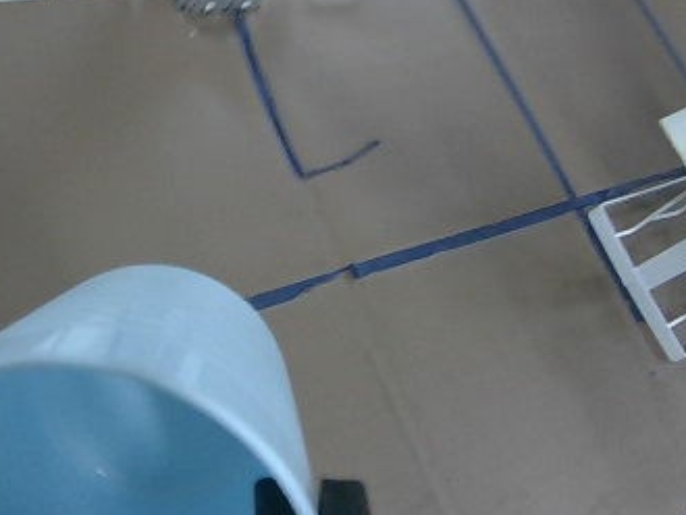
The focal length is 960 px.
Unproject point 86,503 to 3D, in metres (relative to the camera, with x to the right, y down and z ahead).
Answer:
(-0.054, 0.051, 0.201)

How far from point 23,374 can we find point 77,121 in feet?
1.41

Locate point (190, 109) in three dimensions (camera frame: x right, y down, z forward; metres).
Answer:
(-0.105, -0.102, 0.651)

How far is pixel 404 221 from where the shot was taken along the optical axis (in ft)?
2.30

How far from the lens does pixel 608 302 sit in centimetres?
77.5

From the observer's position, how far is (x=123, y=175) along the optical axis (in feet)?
1.97

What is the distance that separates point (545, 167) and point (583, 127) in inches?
3.02

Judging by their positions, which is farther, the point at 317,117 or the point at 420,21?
the point at 420,21

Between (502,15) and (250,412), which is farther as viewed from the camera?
(502,15)

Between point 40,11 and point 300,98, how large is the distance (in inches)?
7.76

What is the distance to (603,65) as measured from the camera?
0.92 metres

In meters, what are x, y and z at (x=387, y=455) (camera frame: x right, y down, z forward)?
(0.026, 0.120, 0.601)

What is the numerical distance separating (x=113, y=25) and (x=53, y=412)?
490 millimetres

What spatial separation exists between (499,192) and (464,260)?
0.263 feet

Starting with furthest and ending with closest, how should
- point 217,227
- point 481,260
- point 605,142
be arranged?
point 605,142 > point 481,260 > point 217,227

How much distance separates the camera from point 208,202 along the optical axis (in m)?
0.62

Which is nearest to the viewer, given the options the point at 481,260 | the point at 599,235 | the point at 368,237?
the point at 368,237

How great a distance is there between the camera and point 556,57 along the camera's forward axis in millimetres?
886

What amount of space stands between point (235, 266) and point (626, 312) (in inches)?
13.21

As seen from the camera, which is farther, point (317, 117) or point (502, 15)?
point (502, 15)

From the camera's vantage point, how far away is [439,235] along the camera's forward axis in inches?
27.96

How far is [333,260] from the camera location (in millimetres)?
649

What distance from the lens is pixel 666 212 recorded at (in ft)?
2.71
